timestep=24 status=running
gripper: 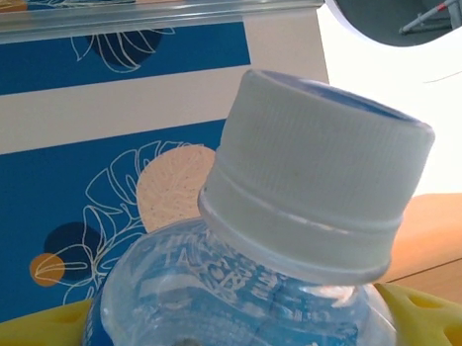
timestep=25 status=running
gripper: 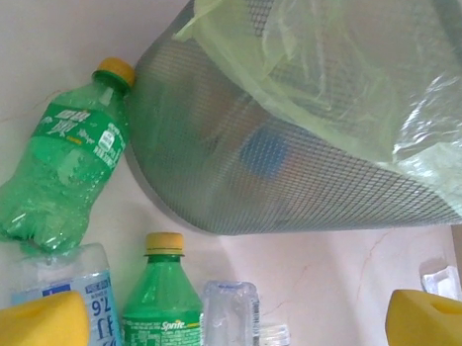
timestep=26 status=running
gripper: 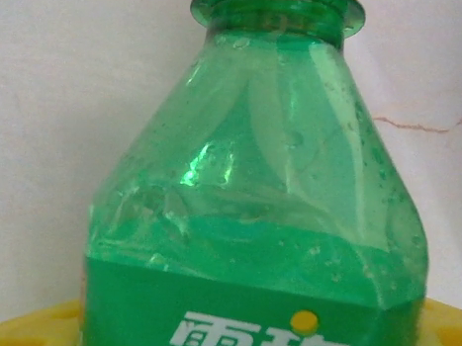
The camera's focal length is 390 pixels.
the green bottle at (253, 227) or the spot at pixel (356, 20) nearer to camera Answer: the green bottle at (253, 227)
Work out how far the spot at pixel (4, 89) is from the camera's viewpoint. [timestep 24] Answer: around 72.3cm
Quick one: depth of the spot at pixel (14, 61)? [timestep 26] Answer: around 9.5cm
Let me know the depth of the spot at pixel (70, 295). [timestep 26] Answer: around 10.3cm
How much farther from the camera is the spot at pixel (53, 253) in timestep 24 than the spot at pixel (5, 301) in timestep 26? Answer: 63.1cm
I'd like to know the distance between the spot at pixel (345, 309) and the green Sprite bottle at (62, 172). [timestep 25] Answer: around 38.1cm
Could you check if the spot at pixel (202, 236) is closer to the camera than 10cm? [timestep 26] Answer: yep
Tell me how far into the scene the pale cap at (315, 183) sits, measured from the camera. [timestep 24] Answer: around 6.9cm
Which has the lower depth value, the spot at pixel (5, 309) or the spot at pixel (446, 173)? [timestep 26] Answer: the spot at pixel (5, 309)
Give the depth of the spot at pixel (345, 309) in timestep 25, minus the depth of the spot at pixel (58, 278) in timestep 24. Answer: -24.6cm
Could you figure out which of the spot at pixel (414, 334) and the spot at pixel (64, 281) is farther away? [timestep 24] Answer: the spot at pixel (64, 281)
